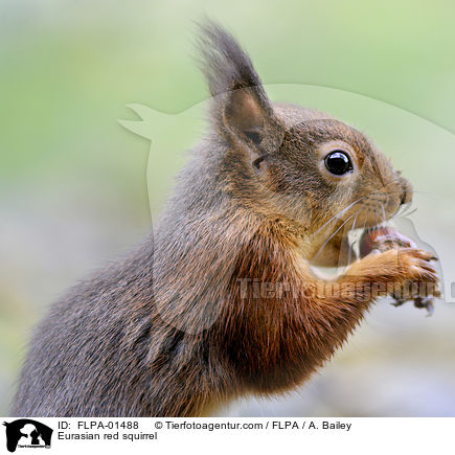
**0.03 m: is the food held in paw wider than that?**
Nope.

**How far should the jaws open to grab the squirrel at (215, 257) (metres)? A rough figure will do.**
Around 0.07 m.

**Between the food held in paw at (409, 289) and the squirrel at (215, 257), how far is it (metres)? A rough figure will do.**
Around 0.06 m.

